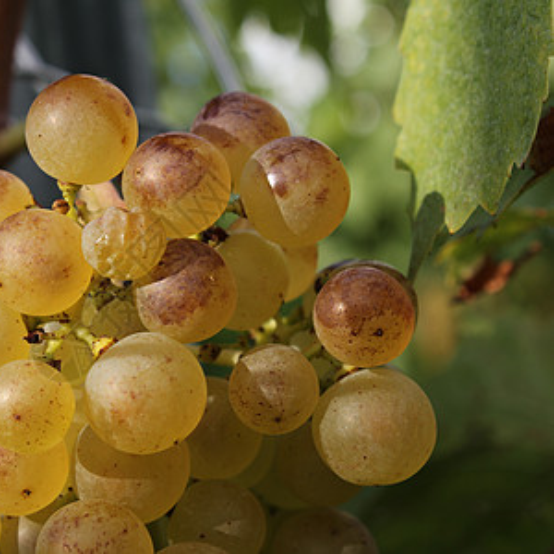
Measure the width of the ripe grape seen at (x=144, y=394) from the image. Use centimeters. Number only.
1.5
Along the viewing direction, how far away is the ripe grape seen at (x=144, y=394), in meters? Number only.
0.169
